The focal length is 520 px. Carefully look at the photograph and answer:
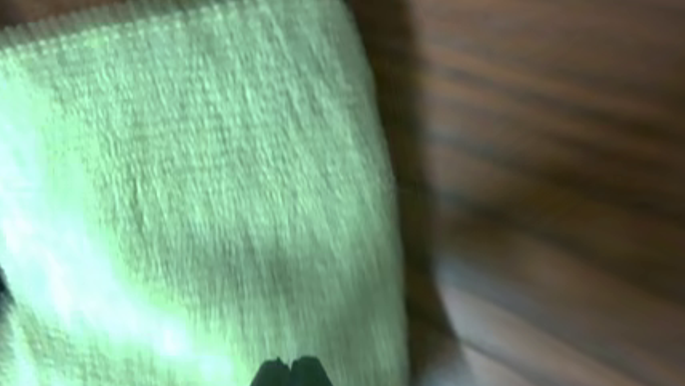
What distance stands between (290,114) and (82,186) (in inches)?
2.49

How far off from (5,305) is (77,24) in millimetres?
91

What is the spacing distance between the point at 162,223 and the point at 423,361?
0.073 metres

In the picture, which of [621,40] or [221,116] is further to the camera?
[221,116]

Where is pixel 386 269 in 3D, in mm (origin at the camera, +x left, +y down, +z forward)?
(-10, 18, 121)

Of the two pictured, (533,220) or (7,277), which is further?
(7,277)

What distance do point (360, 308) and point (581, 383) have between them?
4.8cm

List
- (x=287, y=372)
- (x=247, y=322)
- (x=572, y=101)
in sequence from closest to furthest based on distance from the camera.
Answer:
(x=287, y=372) → (x=572, y=101) → (x=247, y=322)

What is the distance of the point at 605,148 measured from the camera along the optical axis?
0.105 metres

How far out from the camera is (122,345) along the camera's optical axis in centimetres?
14.3

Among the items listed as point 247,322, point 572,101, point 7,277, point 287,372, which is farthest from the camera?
point 7,277

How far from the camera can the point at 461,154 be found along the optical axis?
115 millimetres

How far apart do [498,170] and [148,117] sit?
0.275 feet

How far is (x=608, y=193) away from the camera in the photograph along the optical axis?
10.6cm

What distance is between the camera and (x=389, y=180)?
120mm

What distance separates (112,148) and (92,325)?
5.5cm

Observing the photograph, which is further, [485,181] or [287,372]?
[485,181]

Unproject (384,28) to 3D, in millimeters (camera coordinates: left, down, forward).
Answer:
(-9, -36, 117)

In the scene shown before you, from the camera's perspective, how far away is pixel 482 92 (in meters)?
0.112

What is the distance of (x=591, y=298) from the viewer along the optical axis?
0.361ft

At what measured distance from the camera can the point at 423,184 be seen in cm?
11.8

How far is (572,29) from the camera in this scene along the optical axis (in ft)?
0.343

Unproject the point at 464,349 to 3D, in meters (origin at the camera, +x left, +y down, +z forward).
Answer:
(-0.027, 0.036, 0.120)
